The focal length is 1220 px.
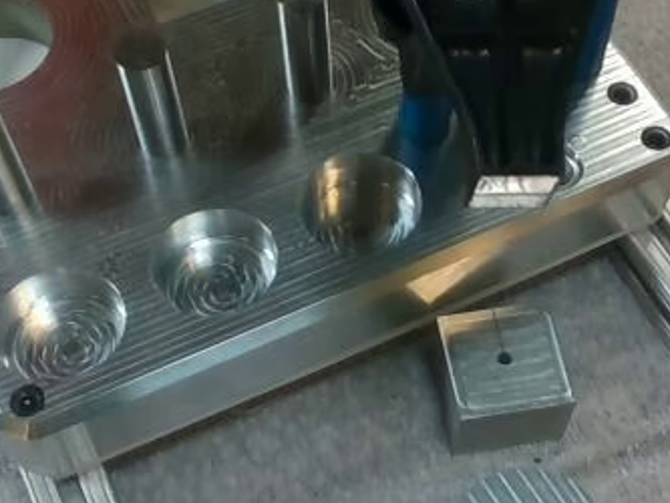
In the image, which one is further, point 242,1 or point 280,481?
point 242,1

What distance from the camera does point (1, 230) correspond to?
405mm

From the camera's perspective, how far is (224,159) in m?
0.419

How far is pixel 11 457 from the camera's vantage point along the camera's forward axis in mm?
383

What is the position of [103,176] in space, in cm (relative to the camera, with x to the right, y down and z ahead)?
(-7.7, -2.5, 41.6)

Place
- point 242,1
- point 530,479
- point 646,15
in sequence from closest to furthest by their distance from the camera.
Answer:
point 530,479
point 242,1
point 646,15

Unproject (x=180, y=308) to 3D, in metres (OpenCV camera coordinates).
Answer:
(-0.049, 0.018, 0.389)

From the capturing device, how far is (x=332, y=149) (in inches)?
16.53

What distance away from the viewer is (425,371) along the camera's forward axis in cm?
43.5

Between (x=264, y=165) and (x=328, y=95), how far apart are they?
37mm

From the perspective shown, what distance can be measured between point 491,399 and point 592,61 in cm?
12.2

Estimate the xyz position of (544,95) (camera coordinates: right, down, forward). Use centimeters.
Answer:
(4.7, -3.5, 27.8)

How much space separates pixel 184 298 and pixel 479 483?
0.111 m

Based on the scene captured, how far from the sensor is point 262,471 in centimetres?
41.7

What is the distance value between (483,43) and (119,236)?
0.168m

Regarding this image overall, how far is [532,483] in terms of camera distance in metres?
0.379

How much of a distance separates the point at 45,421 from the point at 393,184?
0.137 m

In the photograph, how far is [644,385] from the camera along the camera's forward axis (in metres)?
0.429

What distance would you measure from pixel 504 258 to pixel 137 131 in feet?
0.424

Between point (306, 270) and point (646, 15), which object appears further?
point (646, 15)

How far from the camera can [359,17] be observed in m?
0.452

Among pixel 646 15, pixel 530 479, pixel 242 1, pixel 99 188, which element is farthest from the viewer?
pixel 646 15

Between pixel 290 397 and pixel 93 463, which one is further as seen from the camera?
pixel 290 397
